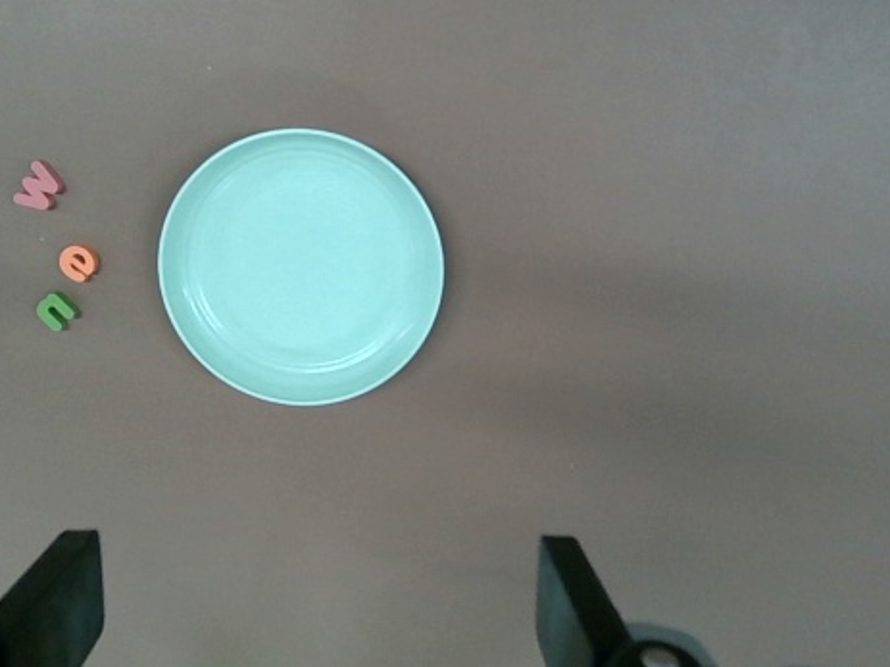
Which way is the blue plate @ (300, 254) from the hand, and how far along each of the hand's axes?
[A] left: 2 inches / down: 1 inch / forward: 15 inches
[B] left: 2 inches / up: 1 inch / forward: 15 inches
[C] right: 2 inches / down: 1 inch / forward: 15 inches
[D] right: 2 inches / up: 1 inch / forward: 15 inches
B
